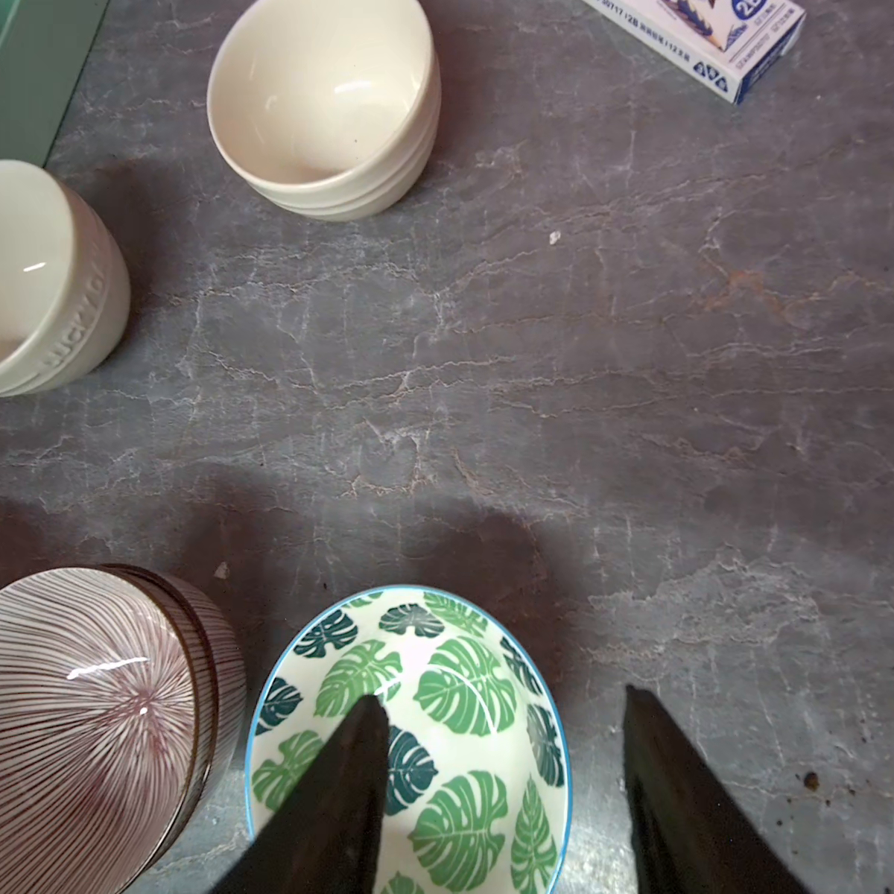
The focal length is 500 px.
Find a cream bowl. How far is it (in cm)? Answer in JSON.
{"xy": [1, 308], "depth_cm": 29.3}
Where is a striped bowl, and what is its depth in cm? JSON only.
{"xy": [76, 718], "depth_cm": 22.2}
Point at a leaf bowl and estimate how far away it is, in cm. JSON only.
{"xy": [478, 787], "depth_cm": 21.2}
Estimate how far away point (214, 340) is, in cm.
29.1
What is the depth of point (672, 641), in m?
0.223
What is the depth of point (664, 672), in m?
0.221
